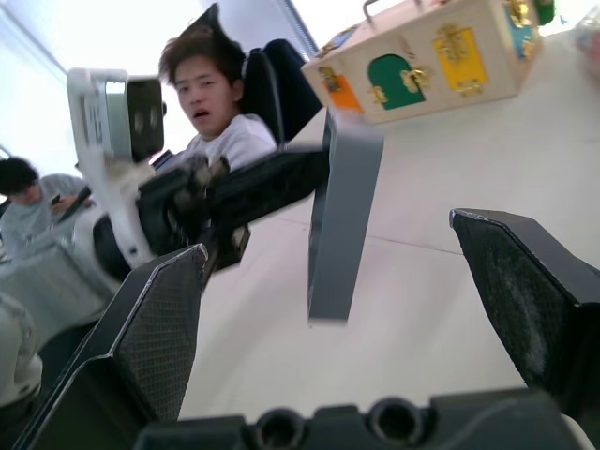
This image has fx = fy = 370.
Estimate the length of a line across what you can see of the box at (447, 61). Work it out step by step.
Real size ≈ 31.3 cm
Edge pixels: (310, 61), (532, 61)
Size in the image = 532 - 310 = 222 px
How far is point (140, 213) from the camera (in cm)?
17.3
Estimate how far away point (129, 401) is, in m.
0.064
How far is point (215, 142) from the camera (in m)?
0.984
